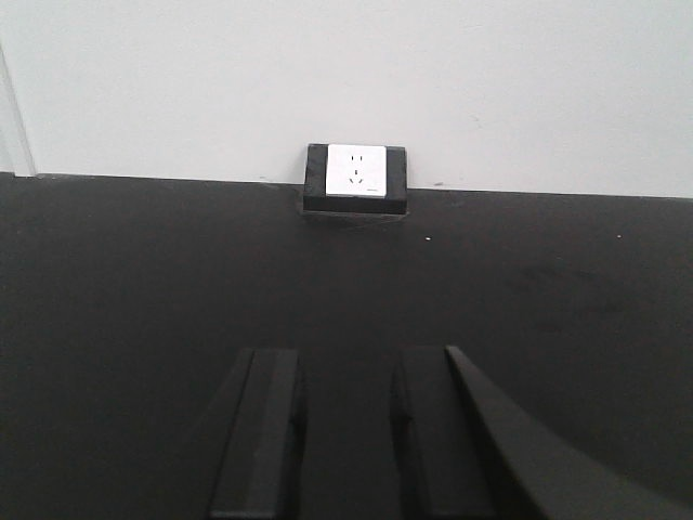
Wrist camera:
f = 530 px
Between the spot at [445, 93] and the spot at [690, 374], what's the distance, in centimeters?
46 cm
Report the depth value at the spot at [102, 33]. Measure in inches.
29 in
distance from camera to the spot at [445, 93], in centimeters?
77 cm
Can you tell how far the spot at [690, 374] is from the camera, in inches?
20 in
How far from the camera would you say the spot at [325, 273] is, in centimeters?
63 cm
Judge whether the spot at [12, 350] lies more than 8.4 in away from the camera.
yes
